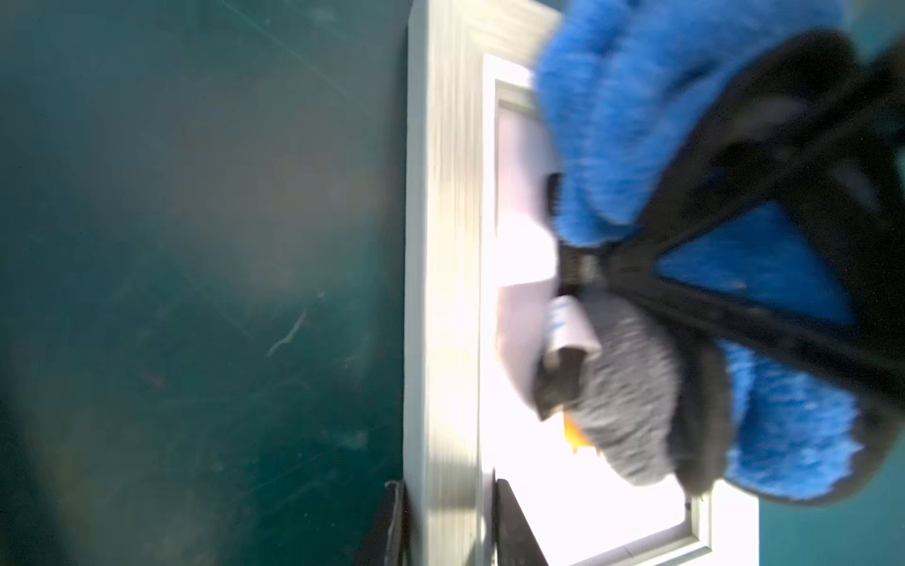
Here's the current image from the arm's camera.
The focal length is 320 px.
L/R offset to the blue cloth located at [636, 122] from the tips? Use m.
0.044 m right

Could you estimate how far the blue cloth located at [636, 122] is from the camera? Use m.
0.074 m

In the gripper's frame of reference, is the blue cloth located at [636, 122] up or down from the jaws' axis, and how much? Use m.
0.088 m up

